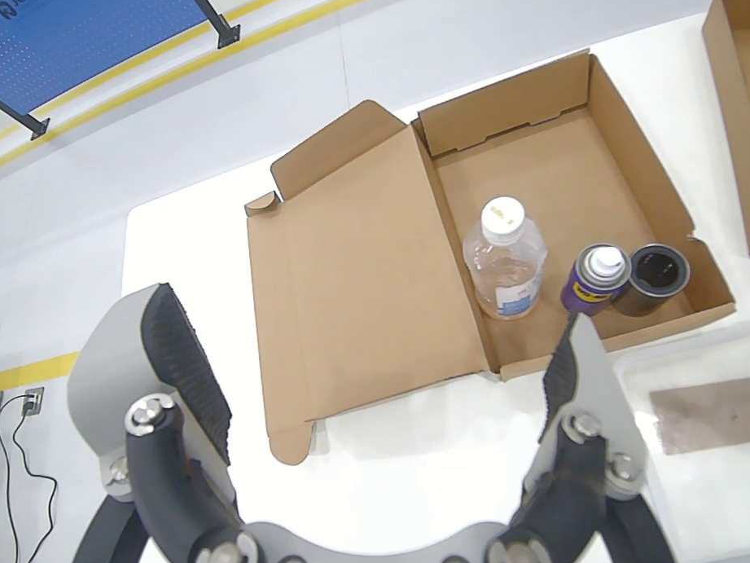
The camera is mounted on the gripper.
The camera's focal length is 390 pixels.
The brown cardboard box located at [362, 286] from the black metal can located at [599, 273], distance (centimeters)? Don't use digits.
Twenty-four centimetres.
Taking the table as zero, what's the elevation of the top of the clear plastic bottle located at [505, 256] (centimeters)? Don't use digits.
Nineteen centimetres.
